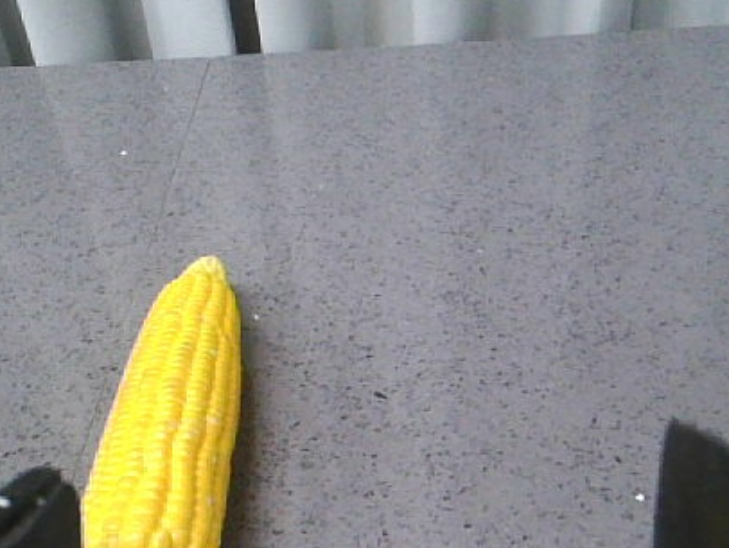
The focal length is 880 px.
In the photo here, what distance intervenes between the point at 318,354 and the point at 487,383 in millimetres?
77

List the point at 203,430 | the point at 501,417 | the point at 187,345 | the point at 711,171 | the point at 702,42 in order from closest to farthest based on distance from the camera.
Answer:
the point at 203,430
the point at 187,345
the point at 501,417
the point at 711,171
the point at 702,42

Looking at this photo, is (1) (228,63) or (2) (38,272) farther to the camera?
(1) (228,63)

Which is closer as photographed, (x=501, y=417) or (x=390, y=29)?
(x=501, y=417)

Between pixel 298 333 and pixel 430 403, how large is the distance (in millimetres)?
76

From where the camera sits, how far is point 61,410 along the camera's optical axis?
1.259 feet

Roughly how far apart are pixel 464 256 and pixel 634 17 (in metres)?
0.331

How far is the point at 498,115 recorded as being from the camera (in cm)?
56.6

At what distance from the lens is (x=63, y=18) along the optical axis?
0.660m

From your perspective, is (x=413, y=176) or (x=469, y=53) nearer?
(x=413, y=176)

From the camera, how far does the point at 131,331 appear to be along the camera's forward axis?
42.2 cm

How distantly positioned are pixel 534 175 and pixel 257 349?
20.0 centimetres

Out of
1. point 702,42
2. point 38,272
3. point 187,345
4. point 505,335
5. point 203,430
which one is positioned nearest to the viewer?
point 203,430

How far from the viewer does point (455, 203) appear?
1.609 feet

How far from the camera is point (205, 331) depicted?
1.157 feet

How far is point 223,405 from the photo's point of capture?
32.9 cm

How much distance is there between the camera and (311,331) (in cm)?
41.5

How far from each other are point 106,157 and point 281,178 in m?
0.118

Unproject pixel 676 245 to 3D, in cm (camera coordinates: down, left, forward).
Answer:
(-1.4, -15.7, 44.9)

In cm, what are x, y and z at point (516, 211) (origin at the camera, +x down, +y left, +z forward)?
(-3.4, -8.3, 48.2)

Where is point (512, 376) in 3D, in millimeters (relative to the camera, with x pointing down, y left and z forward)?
(44, -64, 383)

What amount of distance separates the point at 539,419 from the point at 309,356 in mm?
106

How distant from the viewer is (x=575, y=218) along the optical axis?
18.60 inches
